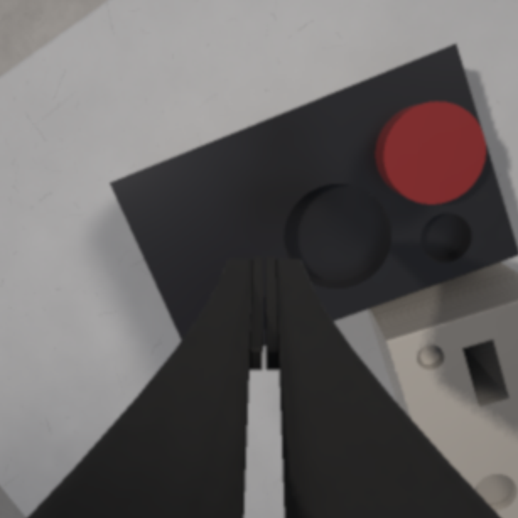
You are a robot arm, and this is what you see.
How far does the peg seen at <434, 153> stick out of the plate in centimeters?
1.8 cm.
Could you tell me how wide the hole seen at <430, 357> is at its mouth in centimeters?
1.2 cm.
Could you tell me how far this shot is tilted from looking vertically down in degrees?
15 deg.
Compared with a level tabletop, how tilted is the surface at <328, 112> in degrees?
0 deg.
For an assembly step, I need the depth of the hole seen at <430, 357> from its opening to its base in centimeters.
0.5 cm.
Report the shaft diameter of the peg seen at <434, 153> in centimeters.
4.3 cm.
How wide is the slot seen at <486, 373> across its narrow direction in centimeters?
1.4 cm.
